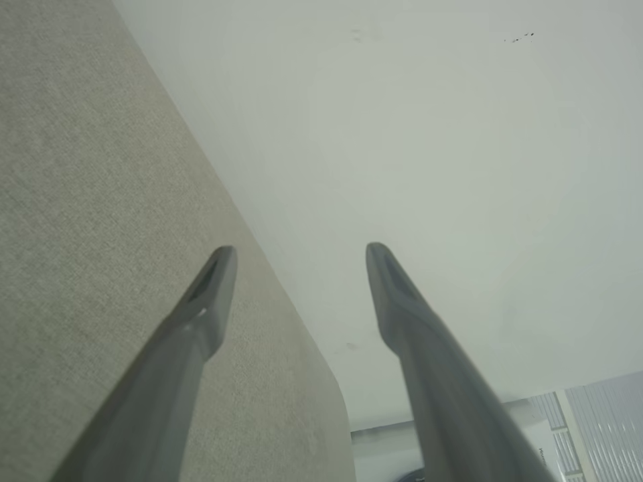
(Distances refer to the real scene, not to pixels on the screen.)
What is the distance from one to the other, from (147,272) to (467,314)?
885 mm

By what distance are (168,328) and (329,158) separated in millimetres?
582

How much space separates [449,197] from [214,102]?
0.499m

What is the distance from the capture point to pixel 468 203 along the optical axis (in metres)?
0.710

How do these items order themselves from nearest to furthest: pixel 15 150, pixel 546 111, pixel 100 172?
pixel 15 150, pixel 100 172, pixel 546 111

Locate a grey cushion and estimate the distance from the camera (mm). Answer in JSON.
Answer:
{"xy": [23, 201], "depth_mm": 165}

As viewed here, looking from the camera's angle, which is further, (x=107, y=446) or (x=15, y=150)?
(x=15, y=150)

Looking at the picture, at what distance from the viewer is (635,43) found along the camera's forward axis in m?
0.533

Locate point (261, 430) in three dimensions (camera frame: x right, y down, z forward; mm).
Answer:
(-59, 187, 325)

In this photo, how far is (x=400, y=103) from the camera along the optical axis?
57.7cm

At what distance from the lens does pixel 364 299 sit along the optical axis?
2.815 ft

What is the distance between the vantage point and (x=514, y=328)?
0.971 m

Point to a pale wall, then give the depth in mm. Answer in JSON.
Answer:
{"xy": [458, 134], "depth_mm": 618}

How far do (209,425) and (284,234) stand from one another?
19.37 inches

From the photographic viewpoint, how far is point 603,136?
0.636 m

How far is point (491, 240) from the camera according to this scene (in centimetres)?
77.5

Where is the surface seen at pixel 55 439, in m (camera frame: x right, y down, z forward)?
(-0.128, 0.096, 0.152)

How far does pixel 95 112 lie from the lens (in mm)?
235

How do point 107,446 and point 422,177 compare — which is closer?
point 107,446
